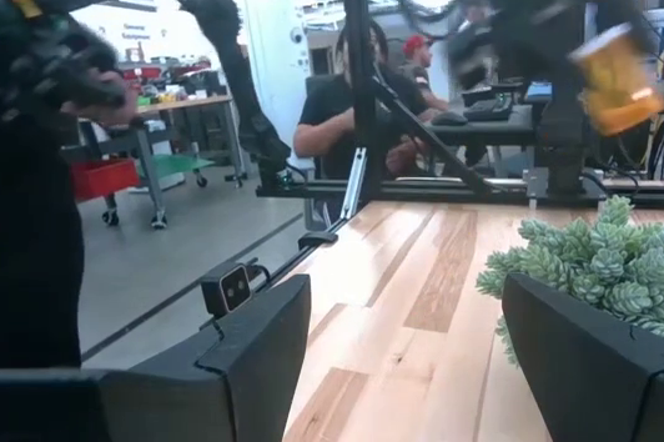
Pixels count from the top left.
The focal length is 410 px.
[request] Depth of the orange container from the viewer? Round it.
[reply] 28cm
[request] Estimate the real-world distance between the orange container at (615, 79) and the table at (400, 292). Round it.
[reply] 30cm
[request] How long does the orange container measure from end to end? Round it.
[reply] 7cm
